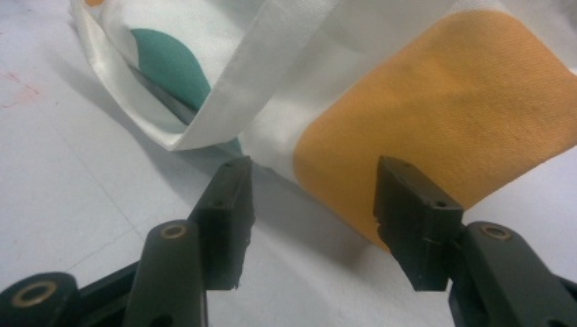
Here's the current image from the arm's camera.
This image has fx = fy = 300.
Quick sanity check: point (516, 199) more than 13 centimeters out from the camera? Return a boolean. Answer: true
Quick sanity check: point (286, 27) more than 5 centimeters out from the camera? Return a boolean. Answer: true
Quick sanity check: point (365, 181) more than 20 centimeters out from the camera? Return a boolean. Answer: false
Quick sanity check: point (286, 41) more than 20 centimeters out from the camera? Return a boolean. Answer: false
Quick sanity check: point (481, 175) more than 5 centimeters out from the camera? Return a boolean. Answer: true
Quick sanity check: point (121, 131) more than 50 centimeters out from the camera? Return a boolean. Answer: false
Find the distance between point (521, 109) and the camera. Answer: 10.0 centimeters
